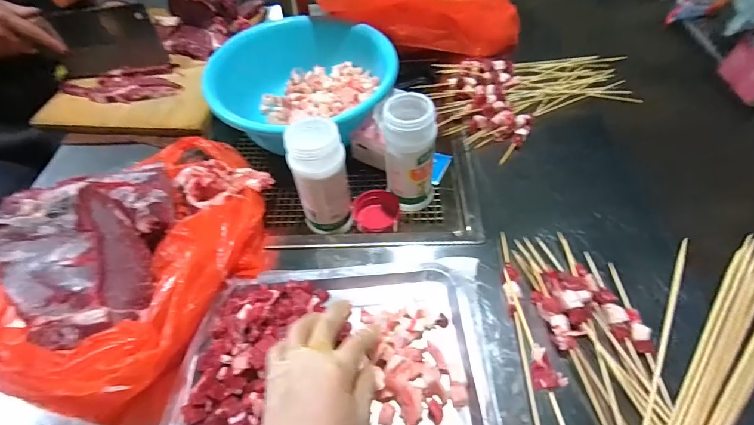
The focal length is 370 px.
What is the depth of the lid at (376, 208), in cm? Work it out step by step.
Endpoints: (352, 211), (400, 211)
Physical size ≈ 6.8 cm
Size in pixels = 400 - 352 = 48 px
Depth = focal length · physical size / size in pixels = 370 · 6.8 / 48 = 52.4 cm
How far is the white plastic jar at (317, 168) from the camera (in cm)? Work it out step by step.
Endpoints: (310, 117), (326, 233)
Physical size ≈ 14.3 cm
Size in pixels = √((326 - 310)² + (233 - 117)²) = 117 px
Depth = focal length · physical size / size in pixels = 370 · 14.3 / 117 = 45.2 cm
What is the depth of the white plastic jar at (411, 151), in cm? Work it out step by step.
Endpoints: (408, 92), (408, 211)
Physical size ≈ 15.3 cm
Size in pixels = 211 - 92 = 119 px
Depth = focal length · physical size / size in pixels = 370 · 15.3 / 119 = 47.6 cm
